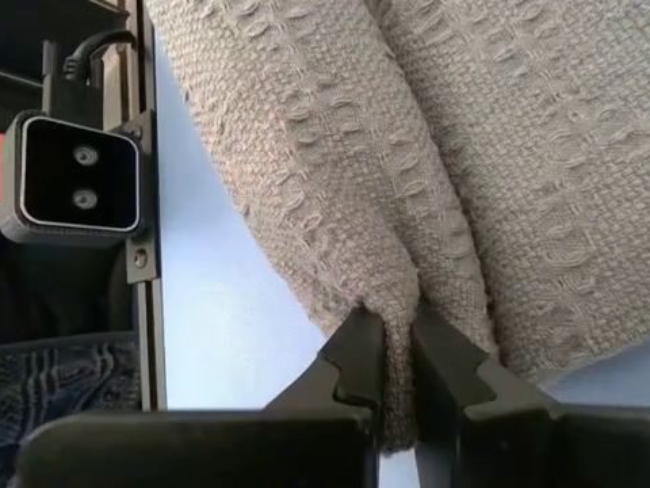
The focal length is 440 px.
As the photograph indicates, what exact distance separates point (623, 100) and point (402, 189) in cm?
6.1

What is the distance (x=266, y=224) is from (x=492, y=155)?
67 millimetres

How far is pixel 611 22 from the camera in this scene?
110 millimetres

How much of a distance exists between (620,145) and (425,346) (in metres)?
0.076

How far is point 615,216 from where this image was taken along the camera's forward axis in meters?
0.106

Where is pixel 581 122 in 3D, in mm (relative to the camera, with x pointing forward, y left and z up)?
(113, -68, 32)

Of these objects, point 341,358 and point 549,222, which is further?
point 549,222

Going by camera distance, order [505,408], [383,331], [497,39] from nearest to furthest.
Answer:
1. [505,408]
2. [383,331]
3. [497,39]

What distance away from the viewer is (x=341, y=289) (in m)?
0.100

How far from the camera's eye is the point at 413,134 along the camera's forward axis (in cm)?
11.6

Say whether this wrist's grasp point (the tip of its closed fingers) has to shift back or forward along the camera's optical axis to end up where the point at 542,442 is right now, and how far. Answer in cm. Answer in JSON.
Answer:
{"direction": "back", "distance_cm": 6.4}

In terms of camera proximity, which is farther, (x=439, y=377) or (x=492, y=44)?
(x=492, y=44)

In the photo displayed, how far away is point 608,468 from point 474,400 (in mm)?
28

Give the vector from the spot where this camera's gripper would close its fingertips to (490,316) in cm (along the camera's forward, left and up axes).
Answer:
(1.1, -3.1, -0.1)

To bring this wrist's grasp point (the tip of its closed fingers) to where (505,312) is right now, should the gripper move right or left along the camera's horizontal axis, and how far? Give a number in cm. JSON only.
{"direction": "right", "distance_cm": 3.4}

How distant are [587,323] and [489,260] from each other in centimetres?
2.8

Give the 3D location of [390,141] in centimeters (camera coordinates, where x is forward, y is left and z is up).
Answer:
(11.4, -1.7, 2.7)

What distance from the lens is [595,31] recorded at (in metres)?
0.112

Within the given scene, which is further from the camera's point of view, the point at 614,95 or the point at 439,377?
the point at 614,95

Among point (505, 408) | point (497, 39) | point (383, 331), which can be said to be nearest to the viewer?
point (505, 408)

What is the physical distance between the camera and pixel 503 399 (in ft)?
0.197

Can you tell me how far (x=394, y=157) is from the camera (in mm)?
113

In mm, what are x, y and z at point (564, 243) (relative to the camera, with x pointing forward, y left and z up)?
(111, -62, 0)

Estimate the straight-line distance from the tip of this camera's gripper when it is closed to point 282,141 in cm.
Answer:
5.2

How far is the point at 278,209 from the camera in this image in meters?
0.109

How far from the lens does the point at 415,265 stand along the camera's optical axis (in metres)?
0.105
